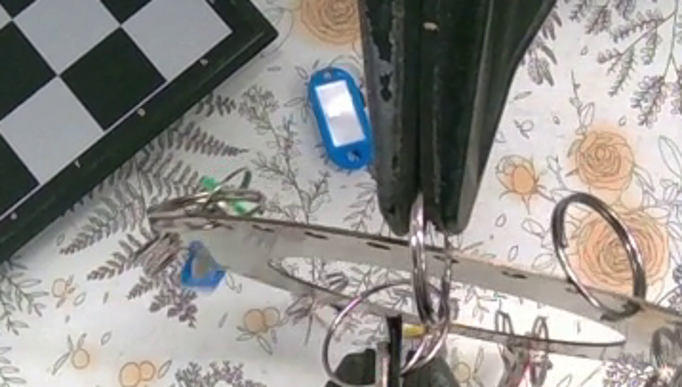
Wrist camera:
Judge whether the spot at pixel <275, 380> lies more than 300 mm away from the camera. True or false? True.
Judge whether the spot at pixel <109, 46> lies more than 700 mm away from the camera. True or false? False.
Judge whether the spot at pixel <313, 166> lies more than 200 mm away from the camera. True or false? True.
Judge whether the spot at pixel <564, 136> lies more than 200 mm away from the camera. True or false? True.
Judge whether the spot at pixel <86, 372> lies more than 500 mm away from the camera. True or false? False.
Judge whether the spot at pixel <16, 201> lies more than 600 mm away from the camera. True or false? False.
